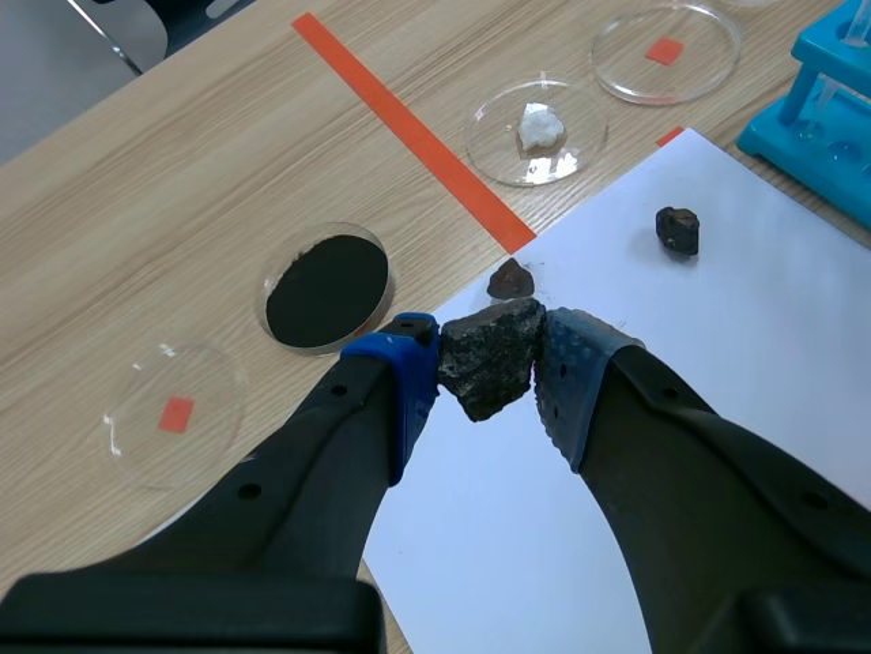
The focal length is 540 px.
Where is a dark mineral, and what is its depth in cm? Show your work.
Location: (487, 353)
Opposite edges: (438, 381), (541, 342)
Size in the image = sqrt((541 - 438)**2 + (381 - 342)**2) = 110 px
Real size ~ 2.7 cm
Depth = focal length * real size / size in the image = 540 * 2.7 / 110 = 13.3 cm
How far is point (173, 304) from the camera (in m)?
0.362
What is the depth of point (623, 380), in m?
0.103
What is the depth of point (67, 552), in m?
0.301
